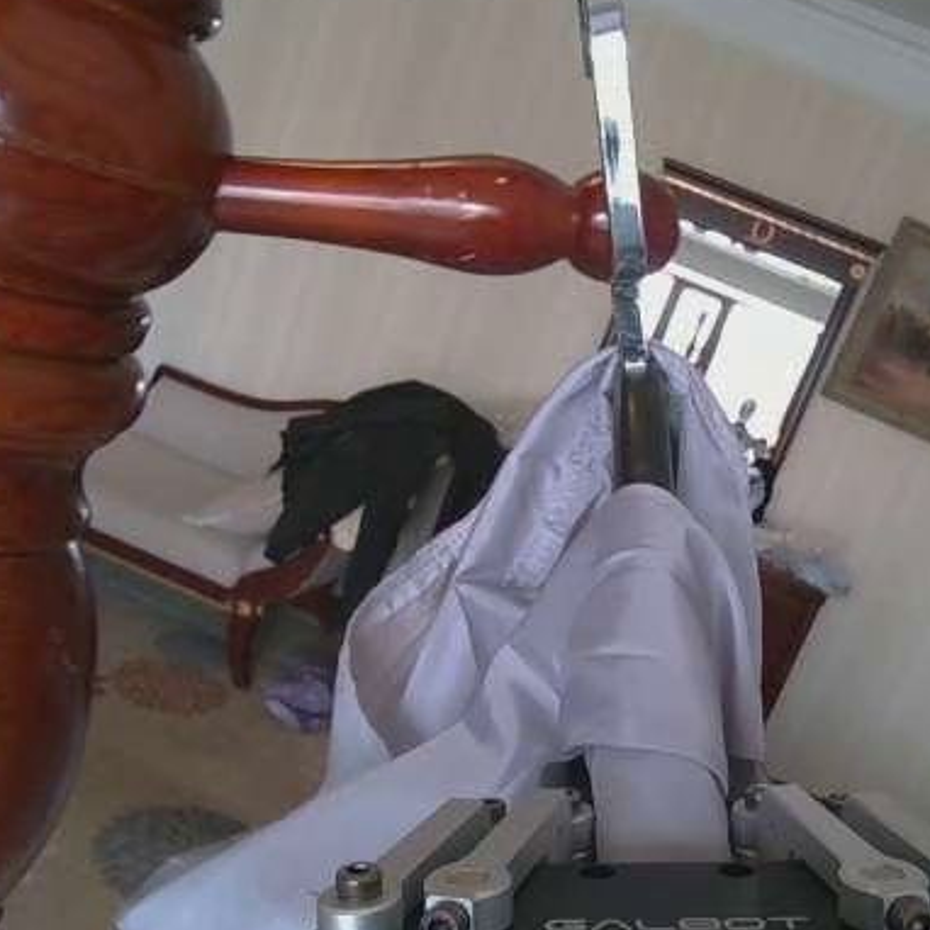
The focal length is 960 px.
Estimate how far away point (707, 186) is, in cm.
303.6
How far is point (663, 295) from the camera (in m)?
3.137
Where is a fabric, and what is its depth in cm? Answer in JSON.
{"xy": [366, 451], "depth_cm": 258.2}
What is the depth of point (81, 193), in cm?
20.2
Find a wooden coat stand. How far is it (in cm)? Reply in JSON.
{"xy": [20, 122], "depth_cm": 19.2}
